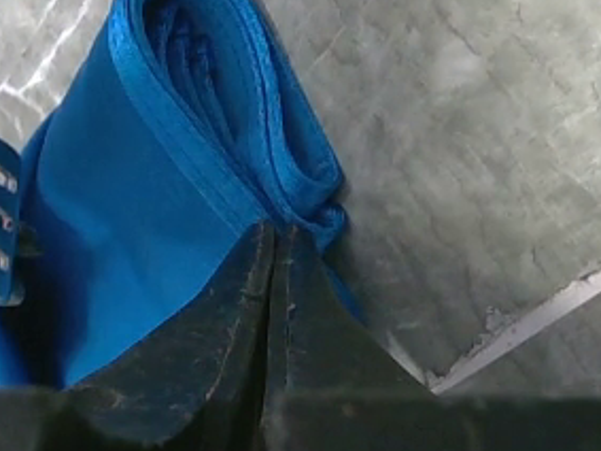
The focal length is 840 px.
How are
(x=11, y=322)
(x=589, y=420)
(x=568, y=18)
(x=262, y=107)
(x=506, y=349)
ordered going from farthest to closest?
(x=11, y=322), (x=262, y=107), (x=506, y=349), (x=568, y=18), (x=589, y=420)

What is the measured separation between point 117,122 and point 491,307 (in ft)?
0.273

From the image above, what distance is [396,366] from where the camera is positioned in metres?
0.084

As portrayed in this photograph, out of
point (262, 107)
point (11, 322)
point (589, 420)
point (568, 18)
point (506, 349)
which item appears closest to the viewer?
point (589, 420)

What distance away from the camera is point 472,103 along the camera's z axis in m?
0.124

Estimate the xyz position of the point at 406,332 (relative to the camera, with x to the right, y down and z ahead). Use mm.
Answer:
(18, 18, 147)

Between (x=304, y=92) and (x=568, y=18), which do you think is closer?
(x=568, y=18)

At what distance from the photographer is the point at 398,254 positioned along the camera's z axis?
0.475 feet

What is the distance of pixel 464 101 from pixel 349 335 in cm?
4.8

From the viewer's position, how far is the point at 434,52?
128mm

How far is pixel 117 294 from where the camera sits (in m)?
0.196

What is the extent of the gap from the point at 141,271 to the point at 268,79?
56 mm

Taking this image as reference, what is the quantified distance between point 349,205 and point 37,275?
4.05 inches

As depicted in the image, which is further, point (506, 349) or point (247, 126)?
point (247, 126)

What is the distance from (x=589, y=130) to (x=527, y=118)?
0.010 metres

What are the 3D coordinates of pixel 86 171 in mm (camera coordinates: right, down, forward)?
(-47, -12, 185)

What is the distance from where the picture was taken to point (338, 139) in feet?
0.495

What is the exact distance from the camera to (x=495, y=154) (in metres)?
0.123

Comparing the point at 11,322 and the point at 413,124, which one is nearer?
the point at 413,124

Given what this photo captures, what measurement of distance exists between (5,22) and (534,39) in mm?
214

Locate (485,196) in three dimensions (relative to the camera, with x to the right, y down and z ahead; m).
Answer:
(0.028, -0.004, 0.127)

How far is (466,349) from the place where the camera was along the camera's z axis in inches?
5.38

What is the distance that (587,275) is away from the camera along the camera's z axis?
11.5 cm
